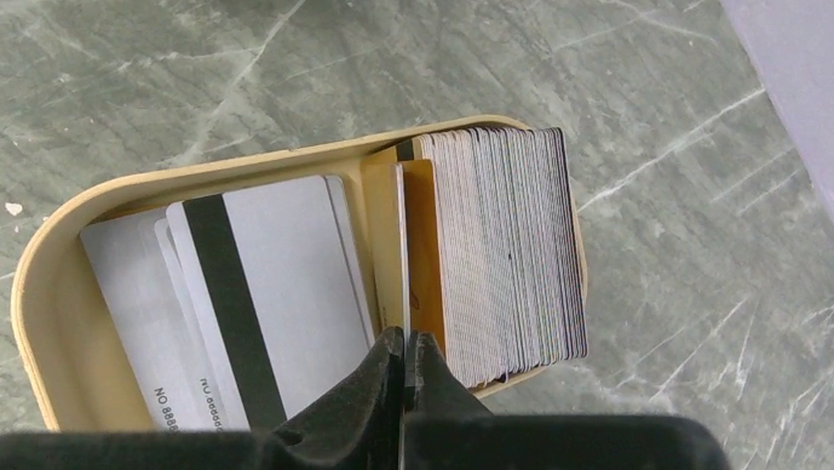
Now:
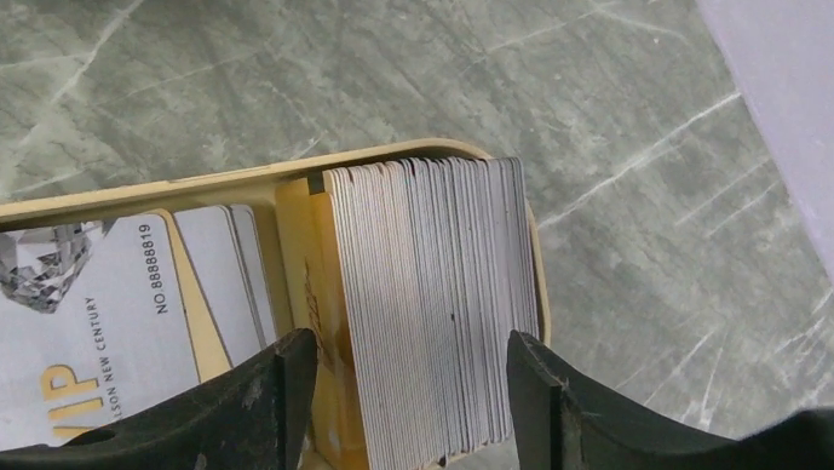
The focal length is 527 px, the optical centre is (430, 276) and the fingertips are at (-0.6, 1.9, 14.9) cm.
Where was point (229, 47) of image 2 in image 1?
[358, 44]
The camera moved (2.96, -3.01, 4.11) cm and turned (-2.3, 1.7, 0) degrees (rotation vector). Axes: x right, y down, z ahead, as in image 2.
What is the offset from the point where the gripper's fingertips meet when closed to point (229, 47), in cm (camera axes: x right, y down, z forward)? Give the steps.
Match in image 1: (358, 44)
Lens distortion: small
Without the rotation = (358, 44) rotated by (2.3, -1.7, 0) degrees = (340, 17)
Parallax in x = 340 − 229 = 111 px
Pixels from centre = 340 − 430 = -90 px
Depth = (focal length × move right − pixels from centre × move ahead) ÷ parallax = (527 × 2.96 − (-90) × 4.11) ÷ 111 = (1559.92 − (-369.9)) ÷ 111 = 1929.82 ÷ 111 = 17.4 cm
Right of the camera = (x − centre x) × depth ÷ focal length = (229 − 430) × 17.4 ÷ 527 = -6.6 cm
Down from the camera = (y − centre y) × depth ÷ focal length = (47 − 276) × 17.4 ÷ 527 = -7.6 cm
From the fingertips = (right, down, depth) − fingertips = (-6.6, -7.6, 17.4) − (-0.6, 1.9, 14.9) = (-6.0, -9.5, 2.5) cm
Between the fingers? no
